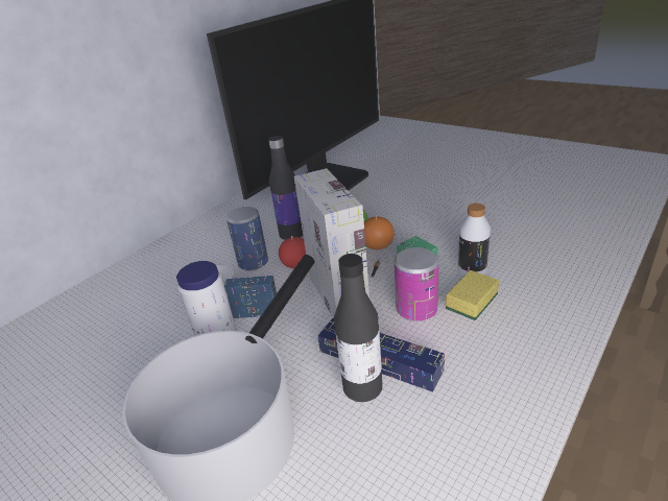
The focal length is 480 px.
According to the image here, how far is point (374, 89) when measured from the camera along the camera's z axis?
1399mm

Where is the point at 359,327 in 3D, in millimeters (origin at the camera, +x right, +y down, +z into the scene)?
(33, 100, 630)

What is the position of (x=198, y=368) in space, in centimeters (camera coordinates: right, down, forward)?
(-19.9, 17.5, 71.5)

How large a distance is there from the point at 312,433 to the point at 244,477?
0.12 m

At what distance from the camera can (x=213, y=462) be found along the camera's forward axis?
1.772 ft

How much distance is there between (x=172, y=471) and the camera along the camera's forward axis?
1.797 ft

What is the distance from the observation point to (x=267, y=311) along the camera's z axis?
70.8 centimetres

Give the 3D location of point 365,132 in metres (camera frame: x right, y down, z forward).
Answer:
(0.108, -0.402, 1.646)

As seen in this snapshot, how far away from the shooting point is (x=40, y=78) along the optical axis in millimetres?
881

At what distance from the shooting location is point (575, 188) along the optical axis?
3.855 ft

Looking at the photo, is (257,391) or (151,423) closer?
(151,423)

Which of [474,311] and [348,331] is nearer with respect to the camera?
[348,331]

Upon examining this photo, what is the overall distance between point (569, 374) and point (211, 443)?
523mm

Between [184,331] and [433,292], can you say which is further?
[184,331]

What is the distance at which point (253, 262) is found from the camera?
3.286 ft

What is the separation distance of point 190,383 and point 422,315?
1.273 ft

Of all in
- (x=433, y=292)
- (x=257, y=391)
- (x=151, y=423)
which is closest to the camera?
(x=151, y=423)

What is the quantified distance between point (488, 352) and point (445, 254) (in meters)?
0.28

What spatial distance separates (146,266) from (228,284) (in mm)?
311

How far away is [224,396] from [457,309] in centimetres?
41.0

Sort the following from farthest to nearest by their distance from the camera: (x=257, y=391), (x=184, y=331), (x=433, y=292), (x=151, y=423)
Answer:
(x=184, y=331) → (x=433, y=292) → (x=257, y=391) → (x=151, y=423)

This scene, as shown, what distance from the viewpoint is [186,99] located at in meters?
1.13

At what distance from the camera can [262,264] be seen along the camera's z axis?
1016 millimetres
